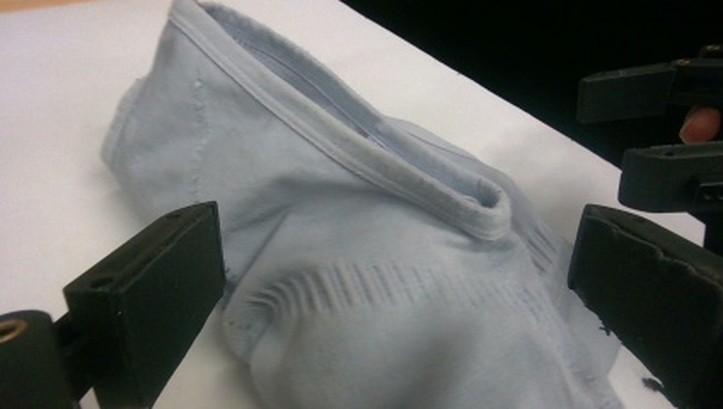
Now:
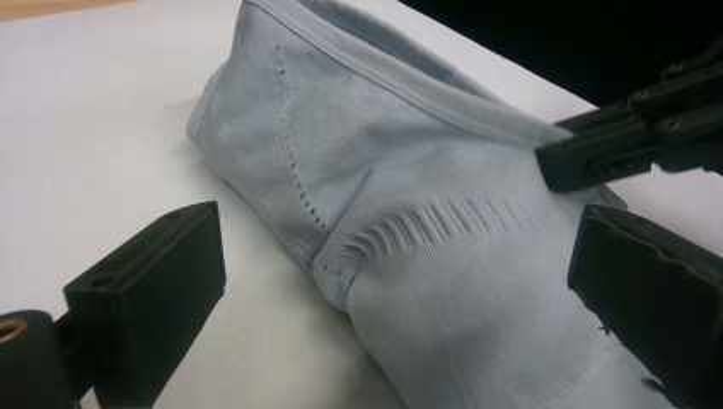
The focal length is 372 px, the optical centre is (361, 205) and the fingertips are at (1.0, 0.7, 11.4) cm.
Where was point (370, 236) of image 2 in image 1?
[275, 293]
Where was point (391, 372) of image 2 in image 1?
out of view
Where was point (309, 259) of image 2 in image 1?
[220, 310]
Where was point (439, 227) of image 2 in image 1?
[340, 293]
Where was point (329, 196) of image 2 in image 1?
[240, 245]
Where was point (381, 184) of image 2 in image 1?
[289, 239]
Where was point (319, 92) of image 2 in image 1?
[235, 135]
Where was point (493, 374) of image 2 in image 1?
out of view
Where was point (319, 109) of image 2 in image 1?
[232, 154]
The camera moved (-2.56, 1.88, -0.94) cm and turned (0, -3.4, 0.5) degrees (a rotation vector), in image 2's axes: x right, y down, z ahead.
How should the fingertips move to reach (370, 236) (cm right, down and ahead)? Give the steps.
Match in image 1: (275, 293)
Lens distortion: small
With the camera's turn undone = (275, 293) rotated by (0, 3.4, -0.5) degrees = (299, 293)
Shift in x = 299 - 370 = -71 px
Pixels from centre = 299 - 361 = -62 px
Depth = (focal length · move right - pixels from centre · move ahead) / shift = (372 · (-2.56) - (-62) · (-0.94)) / (-71) = (-952.32 - 58.28) / (-71) = -1010.6 / (-71) = 14.2 cm
Right of the camera = (x - centre x) · depth / focal length = (370 - 361) · 14.2 / 372 = 0.3 cm
Down from the camera = (y - centre y) · depth / focal length = (236 - 205) · 14.2 / 372 = 1.2 cm
Offset = (right, down, depth) - fingertips = (0.3, 1.2, 14.2) - (1.0, 0.7, 11.4) = (-0.7, 0.5, 2.8) cm
Between the fingers? no
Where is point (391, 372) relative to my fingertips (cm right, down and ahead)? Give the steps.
Match in image 1: out of view, so can't triangulate
Depth ≈ 13.9 cm
Right of the camera = (x - centre x) · depth / focal length = (391 - 361) · 13.9 / 372 = 1.1 cm
Down from the camera = (y - centre y) · depth / focal length = (372 - 205) · 13.9 / 372 = 6.2 cm
Offset = (right, down, depth) - fingertips = (1.1, 6.2, 13.9) - (1.0, 0.7, 11.4) = (0.1, 5.5, 2.5) cm
Between the fingers? no
